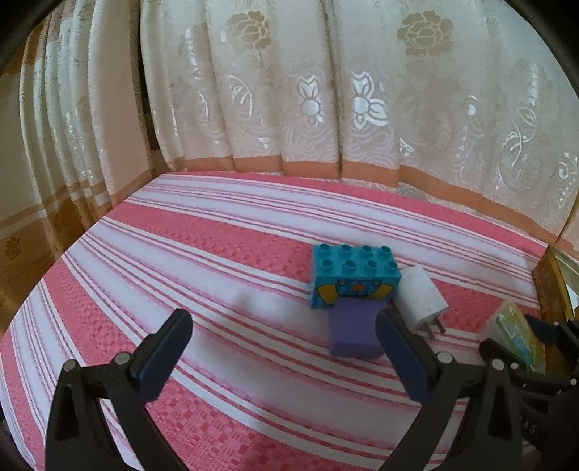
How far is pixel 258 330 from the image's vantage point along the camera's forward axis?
6.15 inches

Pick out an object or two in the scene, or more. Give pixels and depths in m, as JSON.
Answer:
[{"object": "purple block", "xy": [353, 333], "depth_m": 0.128}, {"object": "teal brick", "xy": [355, 275], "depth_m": 0.142}, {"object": "white charger", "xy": [422, 297], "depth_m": 0.143}]

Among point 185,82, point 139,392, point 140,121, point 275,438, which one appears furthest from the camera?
point 140,121

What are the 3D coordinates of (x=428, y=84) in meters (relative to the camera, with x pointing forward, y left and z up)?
(0.190, -0.199, 0.224)

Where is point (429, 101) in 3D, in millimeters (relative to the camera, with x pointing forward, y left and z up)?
(207, -204, 204)

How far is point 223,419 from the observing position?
10.5 cm

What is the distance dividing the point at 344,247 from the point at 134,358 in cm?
14.5

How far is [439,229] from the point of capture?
0.776 ft

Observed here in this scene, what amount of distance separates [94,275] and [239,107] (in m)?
0.325

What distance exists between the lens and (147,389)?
5.6cm

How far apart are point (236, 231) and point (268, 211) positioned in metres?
0.052

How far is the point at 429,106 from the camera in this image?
21.2 centimetres

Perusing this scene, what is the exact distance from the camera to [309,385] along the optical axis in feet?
0.401

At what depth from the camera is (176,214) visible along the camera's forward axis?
290 millimetres

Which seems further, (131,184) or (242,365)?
(131,184)

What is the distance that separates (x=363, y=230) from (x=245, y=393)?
0.667 ft

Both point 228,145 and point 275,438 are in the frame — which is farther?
point 228,145

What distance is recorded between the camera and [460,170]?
0.773 ft
